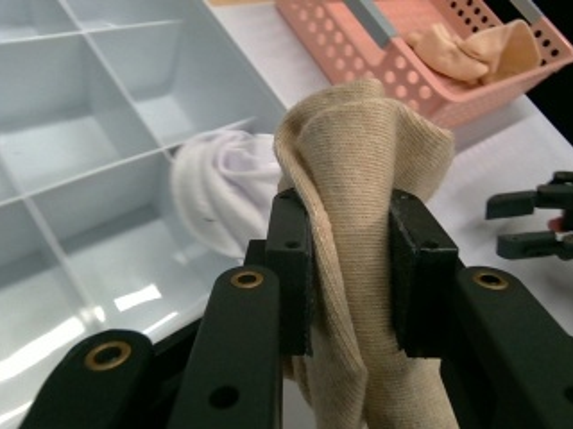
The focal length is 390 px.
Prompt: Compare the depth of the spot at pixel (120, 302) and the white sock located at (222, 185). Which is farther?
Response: spot at pixel (120, 302)

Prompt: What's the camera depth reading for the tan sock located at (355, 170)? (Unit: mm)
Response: 78

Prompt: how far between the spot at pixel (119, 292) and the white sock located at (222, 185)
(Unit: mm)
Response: 84

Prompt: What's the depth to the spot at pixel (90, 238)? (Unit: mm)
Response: 211

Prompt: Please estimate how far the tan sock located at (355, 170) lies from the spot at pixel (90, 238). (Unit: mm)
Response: 179

